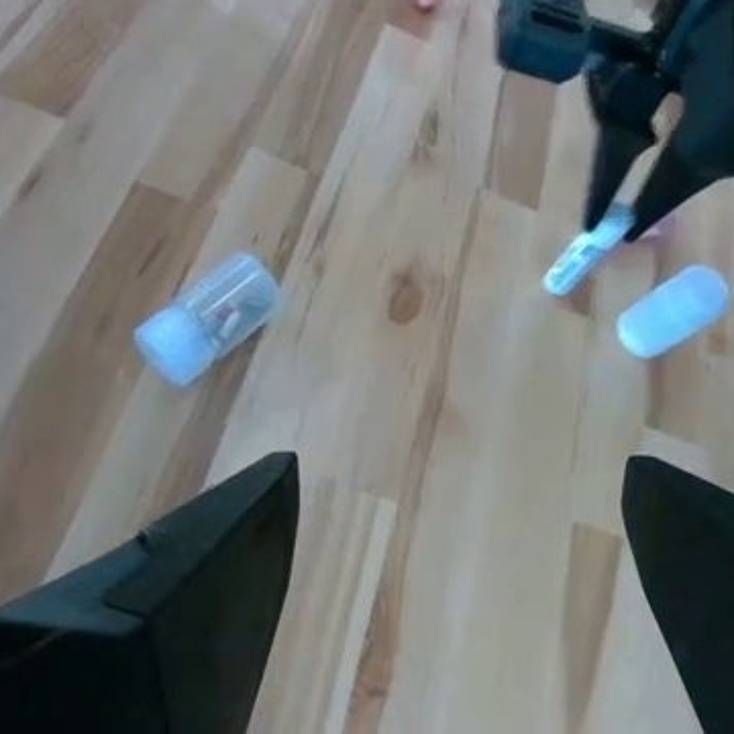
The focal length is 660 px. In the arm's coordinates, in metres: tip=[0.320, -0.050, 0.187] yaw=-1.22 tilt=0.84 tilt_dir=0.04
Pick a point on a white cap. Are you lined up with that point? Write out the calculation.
White cap: at (176, 345)
Spot straight below the gripper: (286, 608)
Gap right in the picture ≈ -0.061 m
Gap up in the picture ≈ 0.102 m
Picture right, in the arm's axes = (cos(yaw), sin(yaw)) = (cos(-1.22), sin(-1.22)) = (0.344, -0.939)
Picture up, in the arm's axes = (-sin(yaw), cos(yaw)) = (0.939, 0.344)
Move = gap right × picture right + gap up × picture up = -0.061 × (0.344, -0.939) + 0.102 × (0.939, 0.344) = (0.075, 0.092) m
New position = tip + move = (0.320, -0.050) + (0.075, 0.092) = (0.395, 0.042) m
Length of the move = √(0.075² + 0.092²) = 0.119 m
Lined up (within 0.02 m)? 0.119 ≥ 0.02, so no
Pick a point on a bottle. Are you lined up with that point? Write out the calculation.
Bottle: at (227, 306)
Spot straight below the gripper: (286, 608)
Gap right in the picture ≈ -0.042 m
Gap up in the picture ≈ 0.125 m
Picture right, in the arm's axes = (cos(yaw), sin(yaw)) = (cos(-1.22), sin(-1.22)) = (0.344, -0.939)
Picture up, in the arm's axes = (-sin(yaw), cos(yaw)) = (0.939, 0.344)
Move = gap right × picture right + gap up × picture up = -0.042 × (0.344, -0.939) + 0.125 × (0.939, 0.344) = (0.103, 0.082) m
New position = tip + move = (0.320, -0.050) + (0.103, 0.082) = (0.423, 0.032) m
Length of the move = √(0.103² + 0.082²) = 0.132 m
Lined up (within 0.02 m)? 0.132 ≥ 0.02, so no
